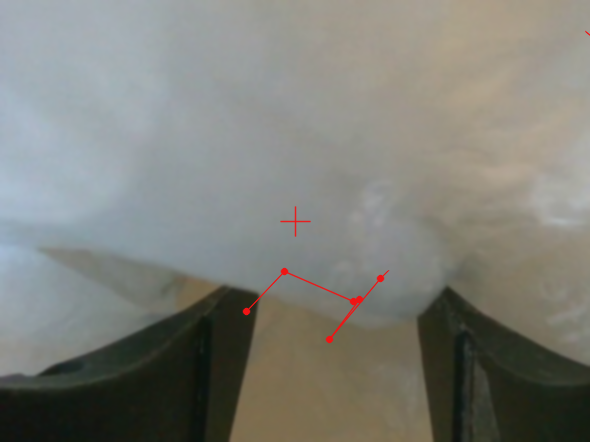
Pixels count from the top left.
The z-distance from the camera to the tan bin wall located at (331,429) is 17.0 centimeters.
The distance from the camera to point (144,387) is 7.5 centimeters.
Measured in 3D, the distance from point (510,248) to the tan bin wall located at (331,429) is 9.5 centimeters.
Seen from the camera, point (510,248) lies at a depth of 16.0 centimeters.
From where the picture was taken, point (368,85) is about 16.3 centimeters away.
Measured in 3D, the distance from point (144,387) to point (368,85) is 12.6 centimeters.
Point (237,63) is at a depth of 16.7 centimeters.
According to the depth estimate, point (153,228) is 17.9 centimeters from the camera.
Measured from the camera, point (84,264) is 18.2 centimeters away.
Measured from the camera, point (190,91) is 17.1 centimeters away.
